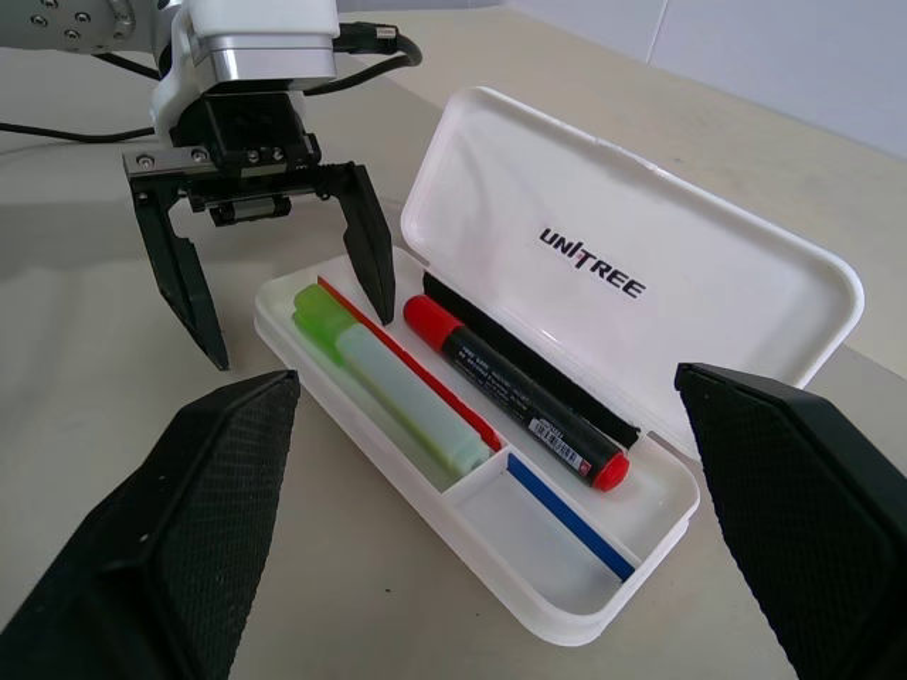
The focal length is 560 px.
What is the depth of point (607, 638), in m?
0.176
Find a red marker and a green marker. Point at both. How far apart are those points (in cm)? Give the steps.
Red marker: pixel (581, 446), depth ≈ 21.1 cm
Green marker: pixel (350, 346), depth ≈ 24.0 cm
Offset across the image ≈ 10.0 cm
Depth offset = 24.0 − 21.1 = 2.9 cm
Total distance = √(offset across the image² + depth offset²) = √(10.0² + 2.9²) = 10.4 cm
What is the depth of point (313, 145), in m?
0.240
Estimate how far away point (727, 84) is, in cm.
63.8
